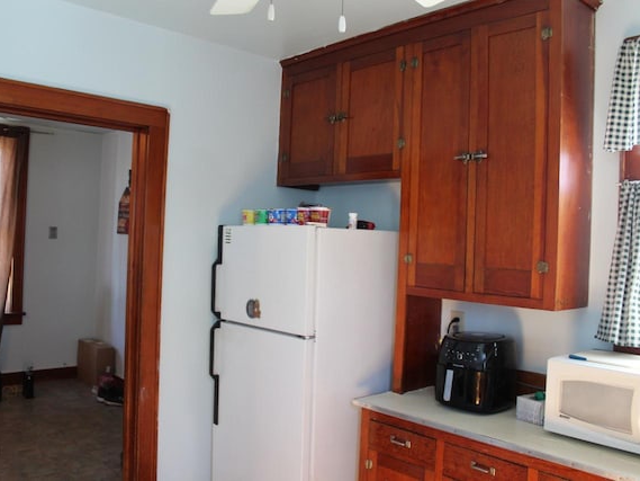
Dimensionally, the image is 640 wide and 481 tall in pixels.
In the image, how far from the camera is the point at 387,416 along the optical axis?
2468mm

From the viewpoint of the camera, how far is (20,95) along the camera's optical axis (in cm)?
250

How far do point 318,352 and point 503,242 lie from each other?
0.90 metres

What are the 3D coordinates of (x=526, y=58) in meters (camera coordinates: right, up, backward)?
(0.79, 0.70, -2.27)

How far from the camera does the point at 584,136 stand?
91.7 inches

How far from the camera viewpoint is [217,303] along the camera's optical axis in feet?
10.0

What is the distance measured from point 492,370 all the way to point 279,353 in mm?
911

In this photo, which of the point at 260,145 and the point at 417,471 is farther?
the point at 260,145

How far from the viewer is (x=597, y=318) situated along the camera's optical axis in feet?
7.76

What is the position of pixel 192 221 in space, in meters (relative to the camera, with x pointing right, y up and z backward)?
(-0.65, 0.10, -3.04)

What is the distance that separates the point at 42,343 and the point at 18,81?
12.4 feet

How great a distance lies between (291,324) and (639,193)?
1471 millimetres

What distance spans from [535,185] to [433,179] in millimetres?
471

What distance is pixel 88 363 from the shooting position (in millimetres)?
5556

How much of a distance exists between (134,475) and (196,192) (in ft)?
4.70

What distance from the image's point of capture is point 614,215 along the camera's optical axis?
2.33 metres

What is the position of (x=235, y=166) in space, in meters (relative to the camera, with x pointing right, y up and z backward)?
(-0.45, 0.40, -3.21)

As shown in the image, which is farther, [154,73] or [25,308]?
[25,308]

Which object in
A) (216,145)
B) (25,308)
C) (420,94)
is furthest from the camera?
(25,308)

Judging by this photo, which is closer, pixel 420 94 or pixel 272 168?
pixel 420 94

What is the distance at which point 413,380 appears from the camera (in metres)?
2.76

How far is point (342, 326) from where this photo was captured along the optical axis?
2664mm

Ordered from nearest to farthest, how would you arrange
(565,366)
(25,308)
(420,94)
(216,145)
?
(565,366), (420,94), (216,145), (25,308)
